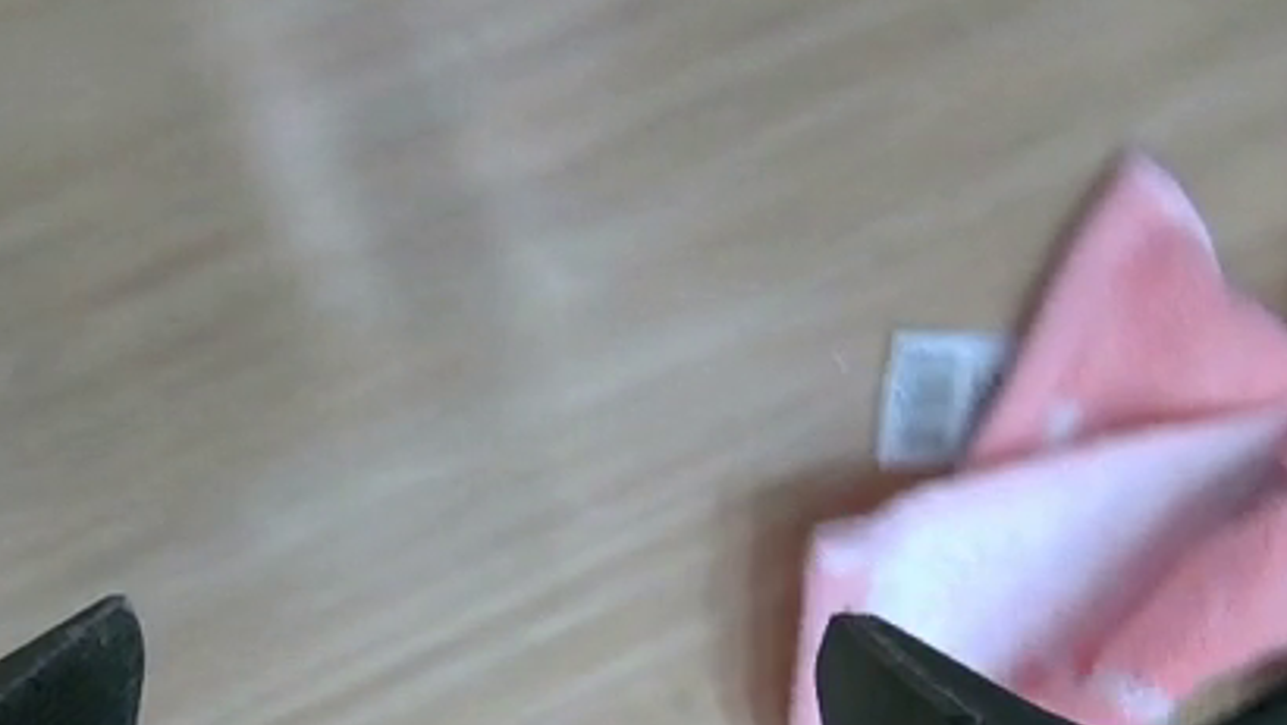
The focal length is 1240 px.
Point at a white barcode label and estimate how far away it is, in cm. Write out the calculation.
Position in the image: (943, 378)
Endpoints: (938, 465), (944, 333)
Size in the image = sqrt((944 - 938)^2 + (465 - 333)^2) = 132 px
Real size ≈ 3.1 cm
Distance = focal length * real size / size in the image = 1240 * 3.1 / 132 = 29.1 cm
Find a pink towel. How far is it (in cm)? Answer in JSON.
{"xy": [1166, 513], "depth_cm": 29.8}
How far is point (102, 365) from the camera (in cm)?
22.7
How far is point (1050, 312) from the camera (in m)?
0.284
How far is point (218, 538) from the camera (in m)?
0.243
